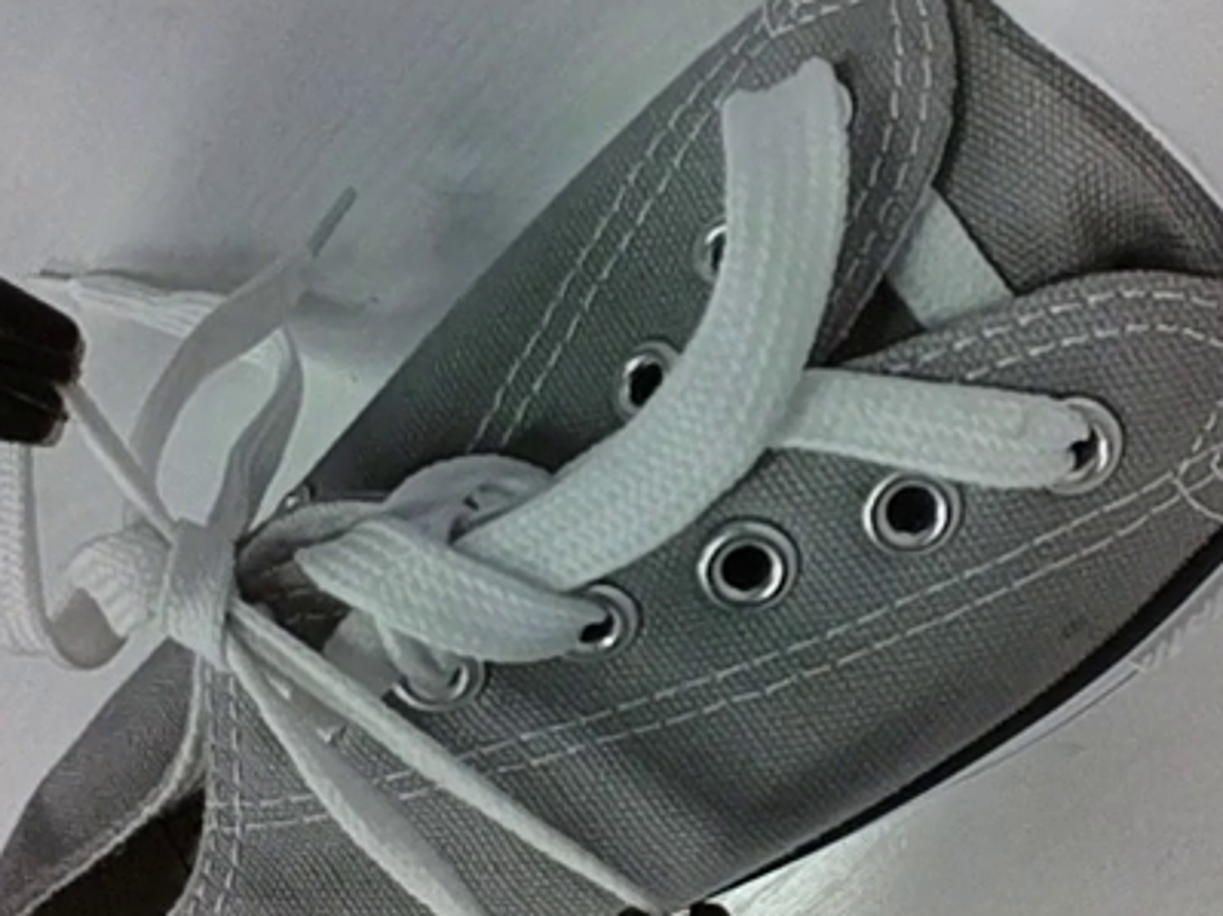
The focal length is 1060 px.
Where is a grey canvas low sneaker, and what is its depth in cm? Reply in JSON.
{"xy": [862, 415], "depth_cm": 9.3}
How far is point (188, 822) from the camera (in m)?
0.11
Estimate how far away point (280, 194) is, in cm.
18.3
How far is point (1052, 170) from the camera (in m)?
0.10
